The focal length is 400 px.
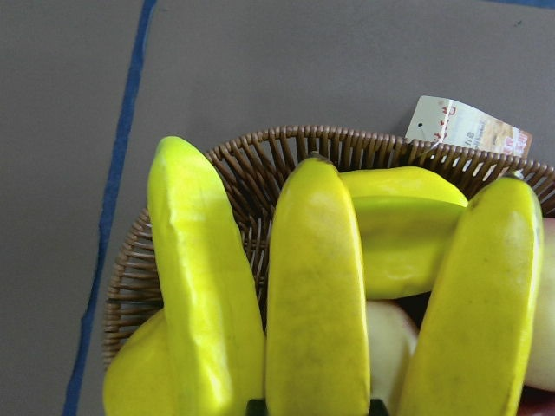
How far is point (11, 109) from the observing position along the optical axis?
0.29 metres

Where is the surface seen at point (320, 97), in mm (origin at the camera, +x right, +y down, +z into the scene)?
(28, -72, 264)

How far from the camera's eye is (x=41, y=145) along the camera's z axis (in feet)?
0.93

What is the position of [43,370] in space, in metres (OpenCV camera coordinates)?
(-0.162, 0.113, 0.276)

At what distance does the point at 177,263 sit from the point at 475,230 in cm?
11.7

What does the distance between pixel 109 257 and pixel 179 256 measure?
0.479ft

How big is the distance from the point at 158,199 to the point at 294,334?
2.94 inches

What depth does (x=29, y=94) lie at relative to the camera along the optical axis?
28.6 cm

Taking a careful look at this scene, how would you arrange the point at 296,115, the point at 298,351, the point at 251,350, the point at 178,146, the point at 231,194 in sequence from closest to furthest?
1. the point at 298,351
2. the point at 251,350
3. the point at 178,146
4. the point at 231,194
5. the point at 296,115

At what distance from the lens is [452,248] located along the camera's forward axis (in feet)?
0.54

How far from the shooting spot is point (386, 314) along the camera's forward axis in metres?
0.19

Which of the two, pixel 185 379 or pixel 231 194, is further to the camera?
pixel 231 194

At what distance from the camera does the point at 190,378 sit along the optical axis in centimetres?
14.3

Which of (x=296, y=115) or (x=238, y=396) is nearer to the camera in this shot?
(x=238, y=396)

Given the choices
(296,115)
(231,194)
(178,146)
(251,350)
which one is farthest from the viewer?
(296,115)

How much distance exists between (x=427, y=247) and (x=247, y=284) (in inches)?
3.32

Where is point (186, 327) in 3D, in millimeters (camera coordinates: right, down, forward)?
(-33, 44, 146)

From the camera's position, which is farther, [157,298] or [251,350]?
[157,298]

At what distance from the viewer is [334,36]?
0.870ft

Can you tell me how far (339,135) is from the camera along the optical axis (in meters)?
0.22

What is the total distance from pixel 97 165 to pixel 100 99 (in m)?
0.05

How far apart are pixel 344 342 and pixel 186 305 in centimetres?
5.9

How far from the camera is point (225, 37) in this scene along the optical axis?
273 mm
